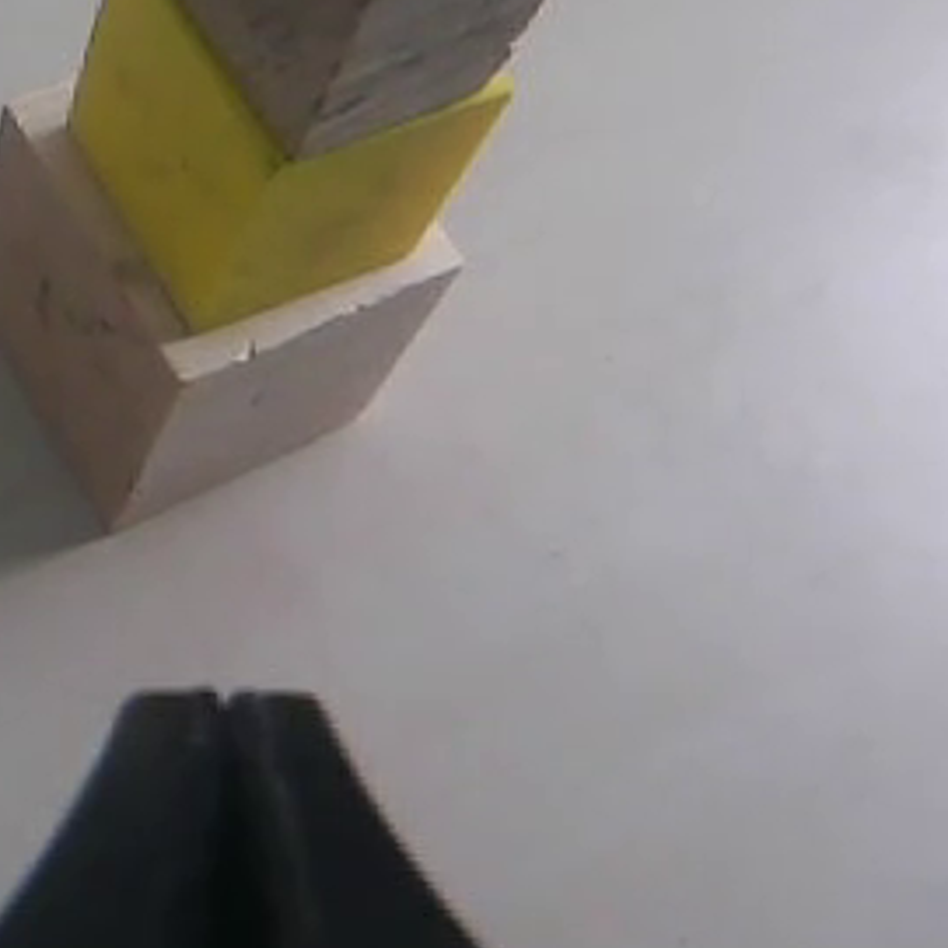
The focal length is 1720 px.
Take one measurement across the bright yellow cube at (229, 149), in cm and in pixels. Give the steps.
True span ≈ 8.1 cm
Edge pixels: (77, 85), (421, 231)
Span in the image = √((421 - 77)² + (231 - 85)²) = 374 px
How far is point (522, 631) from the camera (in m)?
0.444
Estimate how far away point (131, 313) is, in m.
0.369
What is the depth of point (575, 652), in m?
0.444
